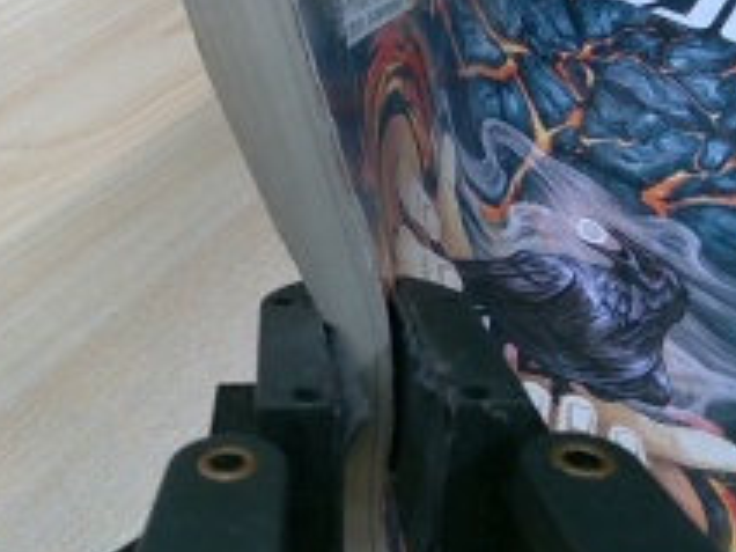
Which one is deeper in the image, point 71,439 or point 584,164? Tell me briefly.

Between point 71,439 and point 584,164, the one that lies farther from the camera is point 584,164.

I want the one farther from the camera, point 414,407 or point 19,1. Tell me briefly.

Of point 414,407 and point 19,1, the more distant from the viewpoint is point 19,1.

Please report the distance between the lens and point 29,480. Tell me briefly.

The depth of point 29,480 is 13.9 cm.

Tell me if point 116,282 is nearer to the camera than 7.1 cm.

No.

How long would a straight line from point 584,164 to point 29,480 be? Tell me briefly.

The direct distance between point 584,164 and point 29,480 works out to 14.1 cm.

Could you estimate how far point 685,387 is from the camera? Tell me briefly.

From the lens, point 685,387 is about 13.8 cm away.

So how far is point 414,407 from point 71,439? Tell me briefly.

Taking depth into account, point 414,407 and point 71,439 are 8.9 cm apart.

